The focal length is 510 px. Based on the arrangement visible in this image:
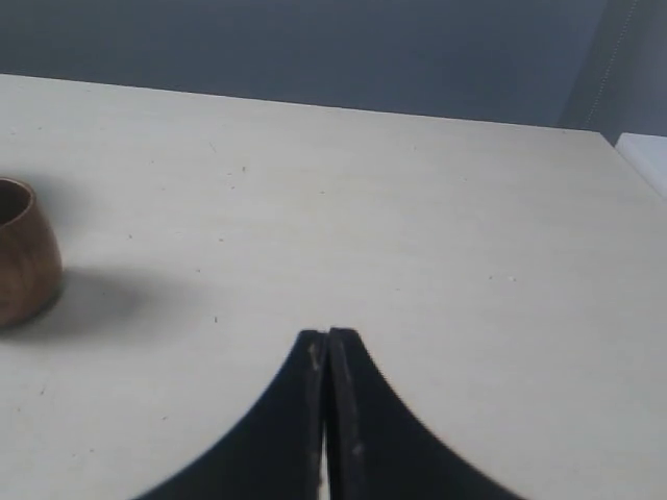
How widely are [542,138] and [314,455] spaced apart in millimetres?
648

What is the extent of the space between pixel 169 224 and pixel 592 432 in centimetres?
33.8

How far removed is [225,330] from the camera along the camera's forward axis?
0.341 meters

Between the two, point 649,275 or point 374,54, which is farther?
point 374,54

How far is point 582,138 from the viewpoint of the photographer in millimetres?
651

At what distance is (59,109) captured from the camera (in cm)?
57.8

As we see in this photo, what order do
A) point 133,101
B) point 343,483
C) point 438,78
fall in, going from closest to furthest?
point 343,483 → point 133,101 → point 438,78

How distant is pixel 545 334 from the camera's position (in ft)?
1.213

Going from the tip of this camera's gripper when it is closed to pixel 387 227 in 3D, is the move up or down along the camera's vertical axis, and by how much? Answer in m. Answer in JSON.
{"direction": "up", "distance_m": 0.033}

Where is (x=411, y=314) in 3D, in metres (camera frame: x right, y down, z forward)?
(0.057, 0.062, 0.372)

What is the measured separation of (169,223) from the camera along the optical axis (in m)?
0.429

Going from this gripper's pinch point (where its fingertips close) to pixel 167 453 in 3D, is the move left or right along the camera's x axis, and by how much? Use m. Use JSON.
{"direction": "left", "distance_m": 0.086}

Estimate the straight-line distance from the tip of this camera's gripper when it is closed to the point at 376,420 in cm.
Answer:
4.2

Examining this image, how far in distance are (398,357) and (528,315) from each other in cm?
11.5

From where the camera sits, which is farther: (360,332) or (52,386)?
(360,332)

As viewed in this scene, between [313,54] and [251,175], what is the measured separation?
424mm

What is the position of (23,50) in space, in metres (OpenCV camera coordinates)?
(-0.491, -0.283, 0.824)

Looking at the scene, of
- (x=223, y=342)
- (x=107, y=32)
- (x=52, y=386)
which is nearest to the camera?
(x=52, y=386)

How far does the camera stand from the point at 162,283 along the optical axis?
1.218 ft

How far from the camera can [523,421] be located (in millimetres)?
310

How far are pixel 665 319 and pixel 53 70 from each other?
899mm

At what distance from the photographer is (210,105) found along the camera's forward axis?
625mm

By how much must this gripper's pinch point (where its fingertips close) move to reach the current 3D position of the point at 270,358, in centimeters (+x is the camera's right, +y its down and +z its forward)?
(-3.8, 5.1, 20.6)

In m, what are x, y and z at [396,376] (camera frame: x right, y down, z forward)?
(0.041, 0.094, 0.325)

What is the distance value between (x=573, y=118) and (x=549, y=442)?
31.65 inches

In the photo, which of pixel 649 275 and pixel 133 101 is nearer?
pixel 649 275

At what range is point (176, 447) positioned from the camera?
10.78 inches
